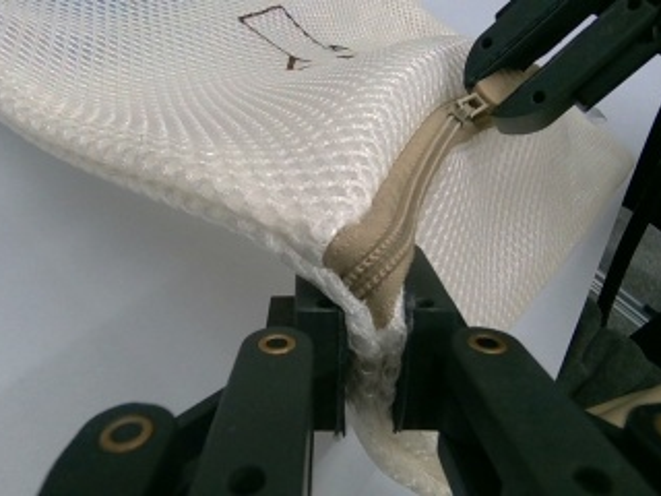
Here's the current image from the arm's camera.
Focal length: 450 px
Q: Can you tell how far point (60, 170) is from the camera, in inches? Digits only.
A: 5.8
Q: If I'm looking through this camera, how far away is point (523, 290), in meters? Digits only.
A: 0.182
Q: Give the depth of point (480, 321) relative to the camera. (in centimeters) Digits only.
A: 16.3
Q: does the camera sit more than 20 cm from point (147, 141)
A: no
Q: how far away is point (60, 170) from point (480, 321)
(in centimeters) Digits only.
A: 15.4
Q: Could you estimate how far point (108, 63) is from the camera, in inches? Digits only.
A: 6.5
